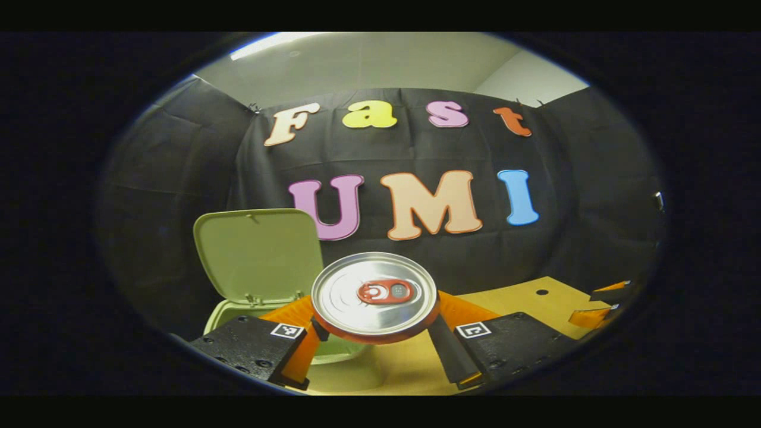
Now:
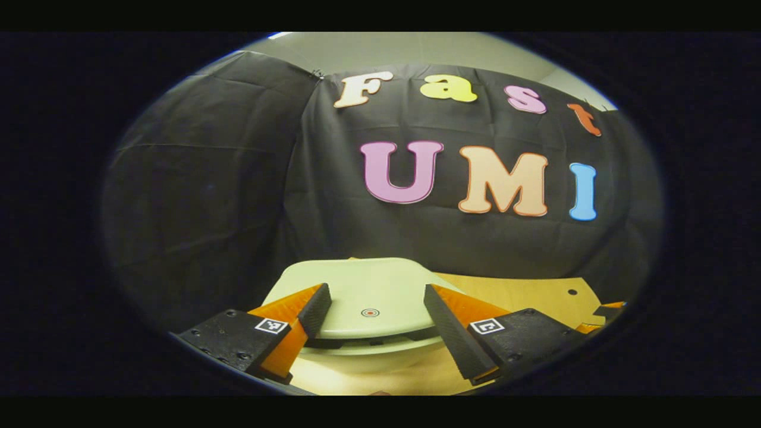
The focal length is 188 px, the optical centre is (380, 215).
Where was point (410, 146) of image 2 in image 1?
[333, 182]
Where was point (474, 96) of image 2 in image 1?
[394, 120]
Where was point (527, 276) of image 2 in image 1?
[480, 288]
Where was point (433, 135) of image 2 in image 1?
[354, 167]
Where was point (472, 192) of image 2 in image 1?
[399, 220]
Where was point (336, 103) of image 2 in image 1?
[266, 142]
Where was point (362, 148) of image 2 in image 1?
[291, 189]
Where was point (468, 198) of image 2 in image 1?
[396, 227]
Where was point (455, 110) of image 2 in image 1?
[375, 138]
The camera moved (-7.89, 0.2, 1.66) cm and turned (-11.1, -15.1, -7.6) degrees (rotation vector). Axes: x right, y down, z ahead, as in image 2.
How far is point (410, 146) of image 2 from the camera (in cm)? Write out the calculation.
In image 1: (333, 182)
Lens distortion: too large to triangulate
Estimated depth ≈ 64.1 cm
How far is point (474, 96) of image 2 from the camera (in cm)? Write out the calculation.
In image 1: (394, 120)
Lens distortion: too large to triangulate
Estimated depth ≈ 54.2 cm
